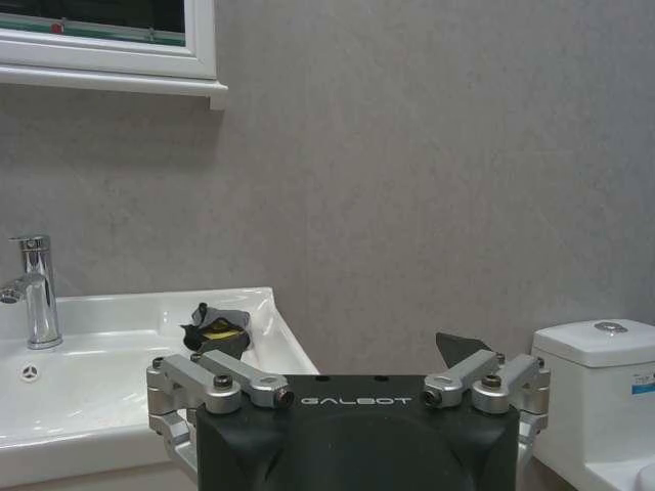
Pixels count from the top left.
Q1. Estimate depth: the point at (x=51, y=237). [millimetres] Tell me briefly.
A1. In camera coordinates, the point at (x=51, y=237) has a depth of 738 mm.

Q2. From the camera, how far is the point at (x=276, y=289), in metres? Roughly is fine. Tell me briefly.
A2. Along the camera's viewing axis, the point at (x=276, y=289) is 0.86 m out.

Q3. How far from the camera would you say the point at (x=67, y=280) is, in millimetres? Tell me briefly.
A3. The point at (x=67, y=280) sits 751 mm from the camera.

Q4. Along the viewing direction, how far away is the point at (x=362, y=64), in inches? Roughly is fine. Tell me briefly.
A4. The estimated depth of the point at (x=362, y=64) from the camera is 34 in.

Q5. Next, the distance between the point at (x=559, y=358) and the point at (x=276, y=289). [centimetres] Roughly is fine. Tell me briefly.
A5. The distance separating the point at (x=559, y=358) and the point at (x=276, y=289) is roughly 69 cm.

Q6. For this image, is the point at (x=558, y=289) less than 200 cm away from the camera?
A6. yes

